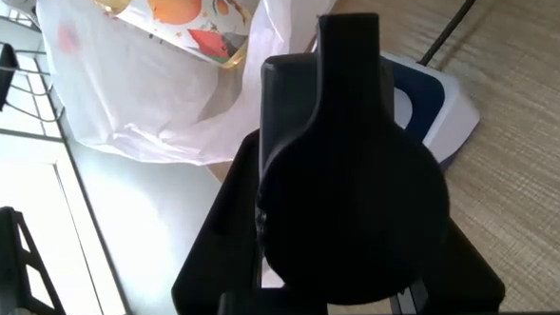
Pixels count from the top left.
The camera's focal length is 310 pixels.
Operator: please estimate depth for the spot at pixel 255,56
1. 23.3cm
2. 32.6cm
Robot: 1.
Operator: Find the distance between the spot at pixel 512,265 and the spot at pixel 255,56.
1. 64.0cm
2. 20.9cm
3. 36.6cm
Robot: 2.
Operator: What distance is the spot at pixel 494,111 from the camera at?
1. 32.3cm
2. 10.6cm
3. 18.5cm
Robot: 3.
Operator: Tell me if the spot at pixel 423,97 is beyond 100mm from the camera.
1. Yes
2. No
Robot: 1.
